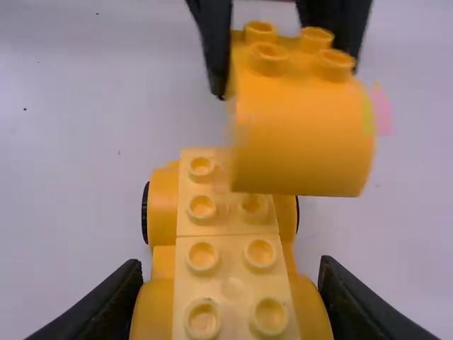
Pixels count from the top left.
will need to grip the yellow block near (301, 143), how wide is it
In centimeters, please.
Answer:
2.9cm
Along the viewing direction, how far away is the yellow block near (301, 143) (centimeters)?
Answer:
6.1cm
